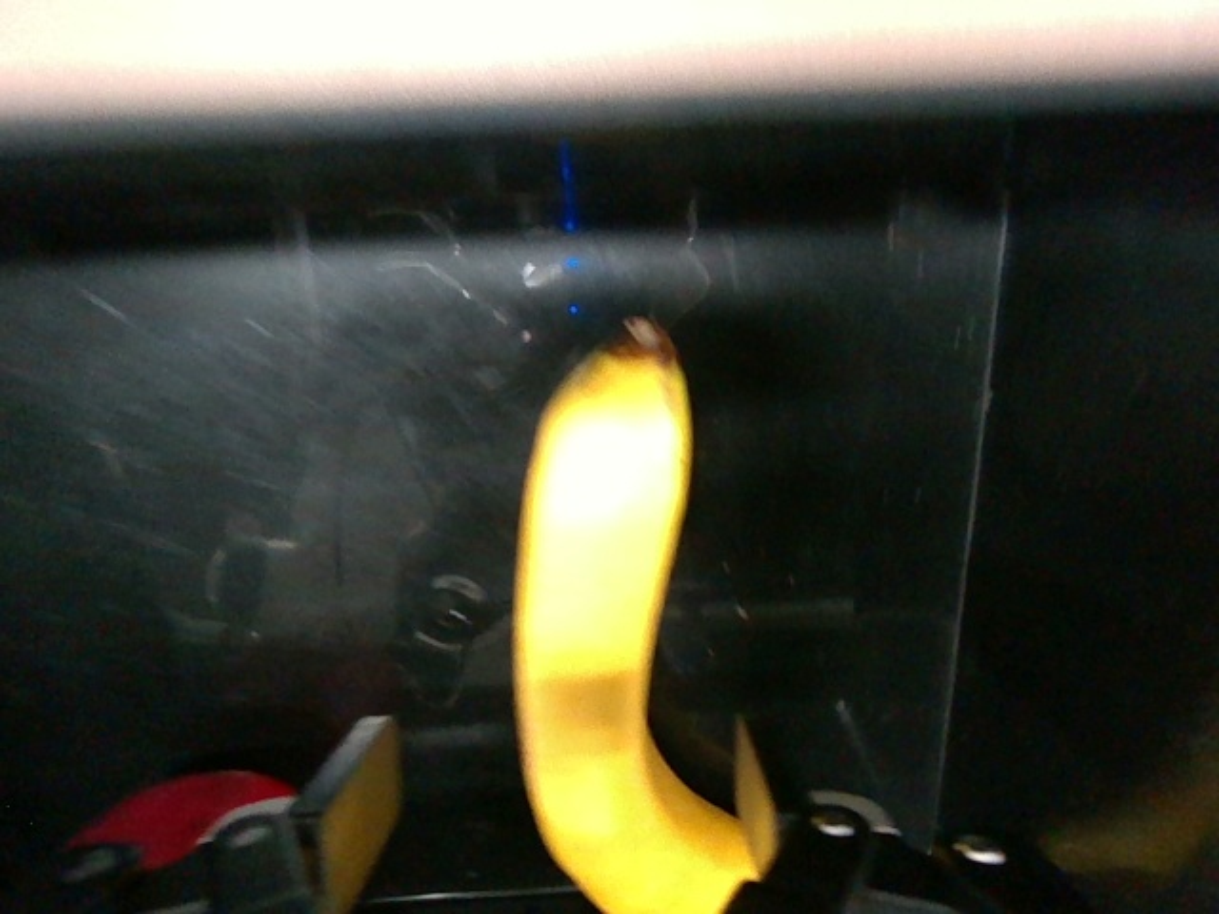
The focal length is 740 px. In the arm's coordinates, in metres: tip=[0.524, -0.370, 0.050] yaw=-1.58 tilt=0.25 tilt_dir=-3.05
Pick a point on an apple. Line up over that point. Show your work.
Apple: at (174, 810)
Where the gripper would land: (570, 709)
Offset right in the picture ~ -0.109 m
Offset up in the picture ~ -0.038 m
Picture right, in the arm's axes = (cos(yaw), sin(yaw)) = (cos(-1.58), sin(-1.58)) = (-0.009, -1.000)
Picture up, in the arm's axes = (-sin(yaw), cos(yaw)) = (1.000, -0.009)
Move = offset right * picture right + offset up * picture up = -0.109 * (-0.009, -1.000) + (-0.038) * (1.000, -0.009) = (-0.037, 0.109) m
Target = tip + move = (0.524, -0.370) + (-0.037, 0.109) = (0.487, -0.261) m
Distance to move = sqrt((-0.037)**2 + 0.109**2) = 0.115 m
Lined up already (within 0.02 m)? 0.115 >= 0.02, so no
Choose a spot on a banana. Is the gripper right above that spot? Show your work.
Banana: at (600, 574)
Where the gripper would land: (570, 709)
Offset right in the picture ~ 0.009 m
Offset up in the picture ~ 0.034 m
Picture right, in the arm's axes = (cos(yaw), sin(yaw)) = (cos(-1.58), sin(-1.58)) = (-0.009, -1.000)
Picture up, in the arm's axes = (-sin(yaw), cos(yaw)) = (1.000, -0.009)
Move = offset right * picture right + offset up * picture up = 0.009 * (-0.009, -1.000) + 0.034 * (1.000, -0.009) = (0.034, -0.009) m
Target = tip + move = (0.524, -0.370) + (0.034, -0.009) = (0.558, -0.379) m
Distance to move = sqrt(0.034**2 + (-0.009)**2) = 0.035 m
Lined up (within 0.02 m)? 0.035 >= 0.02, so no
